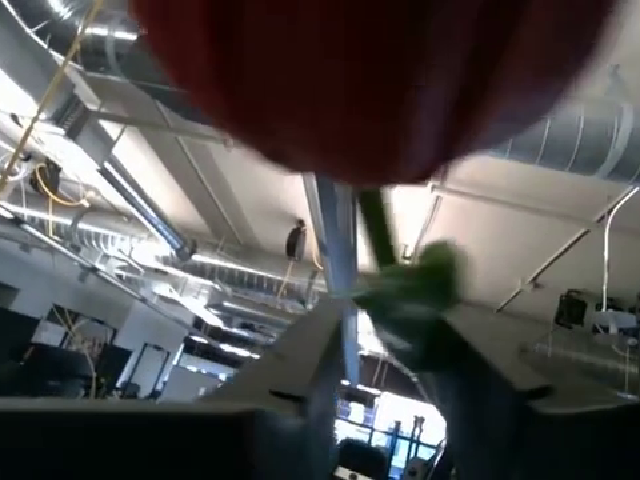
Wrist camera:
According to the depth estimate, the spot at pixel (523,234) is 310 cm from the camera.
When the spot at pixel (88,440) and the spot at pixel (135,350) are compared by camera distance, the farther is the spot at pixel (135,350).
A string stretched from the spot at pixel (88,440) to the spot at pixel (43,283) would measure 556 cm.
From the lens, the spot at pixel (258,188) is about 372 cm away.
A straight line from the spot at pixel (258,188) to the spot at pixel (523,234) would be 215 cm long.
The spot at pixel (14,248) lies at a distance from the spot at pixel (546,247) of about 523 cm.
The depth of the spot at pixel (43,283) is 474 cm.
